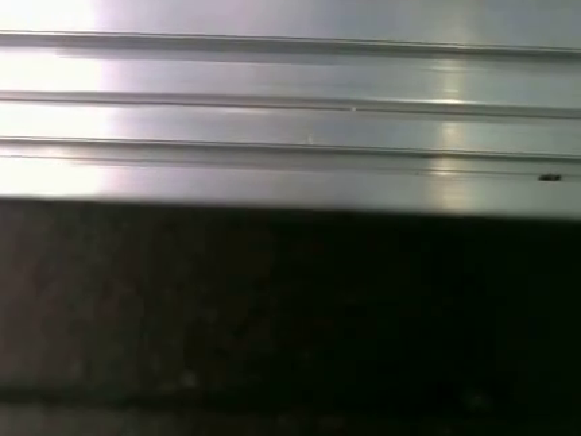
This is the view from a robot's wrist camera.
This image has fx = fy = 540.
Distance of the spot at pixel x=413, y=18 from the lens?
Options: 0.43m | 0.21m
=> 0.21m
From this vantage point, how far off is the spot at pixel x=35, y=149?
Options: 0.08m | 0.05m | 0.20m | 0.12m
=> 0.20m
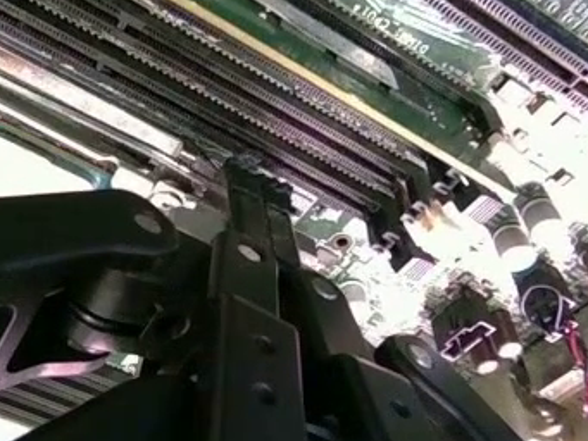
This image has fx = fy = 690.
Distance of the spot at pixel x=256, y=102 from the lens?
Options: 0.15m | 1.41m | 0.31m | 0.66m
=> 0.15m
From this vantage point, how far off is the spot at pixel x=292, y=295?
Options: 0.12m | 0.26m
=> 0.12m
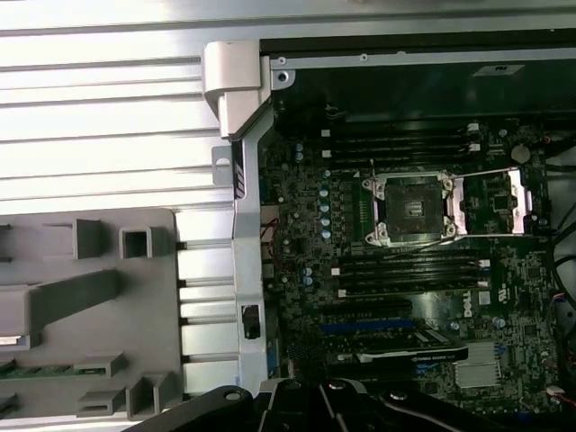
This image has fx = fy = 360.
Distance of the spot at pixel x=247, y=302 from the lens?
Options: 0.82m | 0.41m | 0.21m
=> 0.21m
From this vantage point, how far off is the spot at pixel x=280, y=126?
Options: 0.35m | 0.55m
=> 0.35m
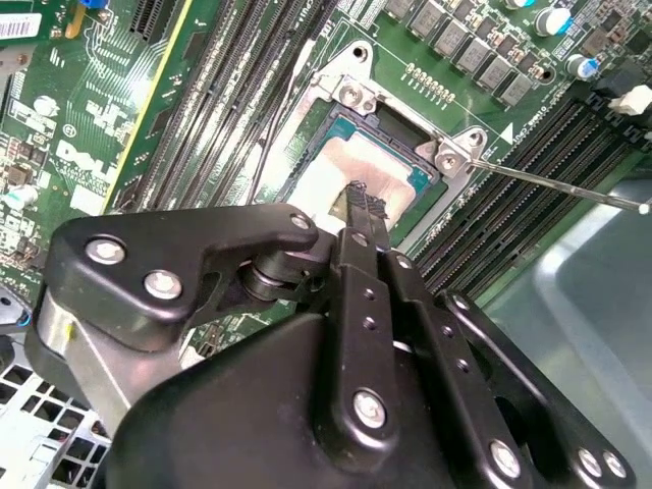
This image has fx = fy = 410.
Distance of the spot at pixel x=227, y=392 from the lens?
Options: 0.03m | 0.06m | 0.02m | 0.11m
=> 0.06m
From this vantage point, how far off is the spot at pixel x=259, y=267?
Options: 0.11m | 0.03m | 0.05m | 0.07m
=> 0.11m
